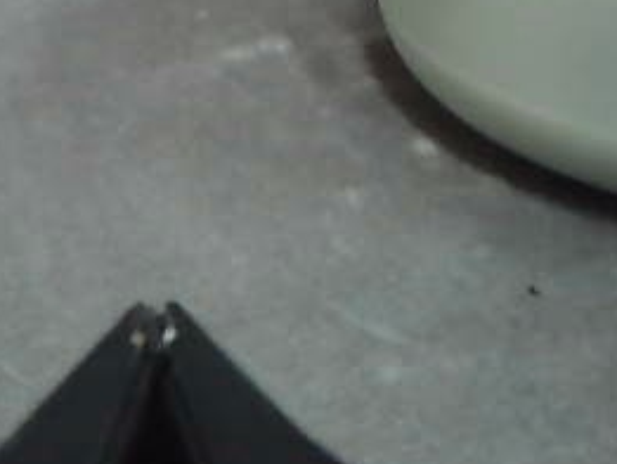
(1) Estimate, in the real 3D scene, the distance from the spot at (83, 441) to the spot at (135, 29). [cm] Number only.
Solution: 38.4
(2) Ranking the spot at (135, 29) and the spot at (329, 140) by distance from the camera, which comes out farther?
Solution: spot at (135, 29)
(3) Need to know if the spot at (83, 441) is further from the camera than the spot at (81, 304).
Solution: no
